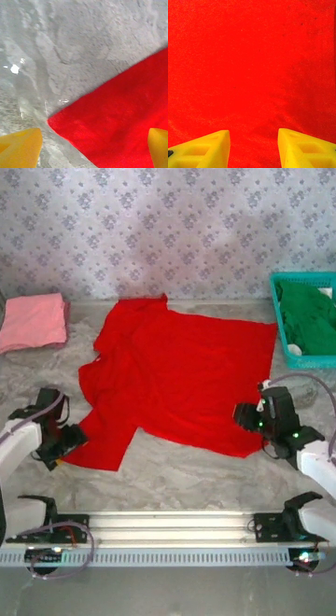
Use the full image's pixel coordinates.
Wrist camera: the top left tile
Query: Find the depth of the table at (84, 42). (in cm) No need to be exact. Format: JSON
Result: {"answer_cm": 8}
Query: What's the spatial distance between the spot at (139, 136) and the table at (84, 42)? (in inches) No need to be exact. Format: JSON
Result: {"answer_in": 4}
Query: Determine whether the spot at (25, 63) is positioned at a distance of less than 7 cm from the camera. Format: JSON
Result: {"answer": false}
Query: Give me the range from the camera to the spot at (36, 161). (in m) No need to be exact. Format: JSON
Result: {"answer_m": 0.09}
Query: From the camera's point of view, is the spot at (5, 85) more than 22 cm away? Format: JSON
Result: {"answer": false}
